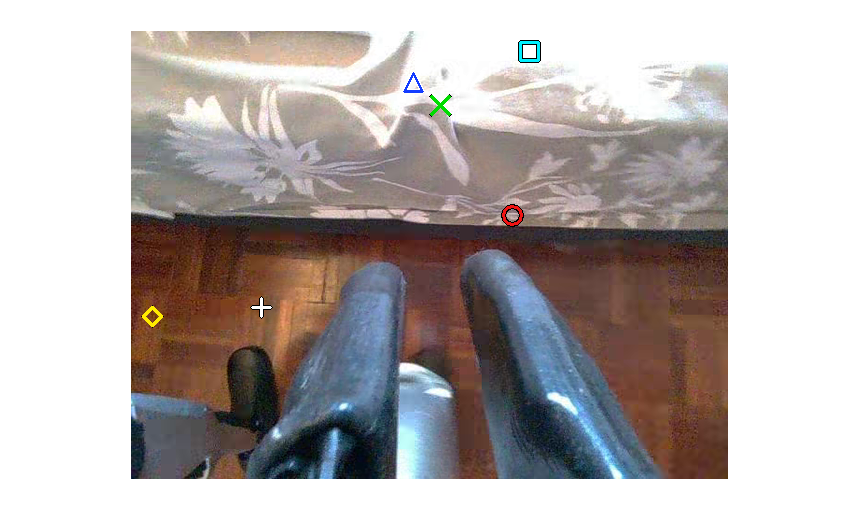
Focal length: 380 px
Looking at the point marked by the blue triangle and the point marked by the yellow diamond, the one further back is the point marked by the yellow diamond.
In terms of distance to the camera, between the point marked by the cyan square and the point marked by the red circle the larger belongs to the point marked by the red circle.
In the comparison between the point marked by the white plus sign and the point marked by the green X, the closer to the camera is the point marked by the green X.
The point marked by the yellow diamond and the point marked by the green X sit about 0.684 metres from each other.
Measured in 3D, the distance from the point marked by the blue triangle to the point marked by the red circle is 0.295 metres.
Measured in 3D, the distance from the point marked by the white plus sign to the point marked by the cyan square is 0.610 metres.
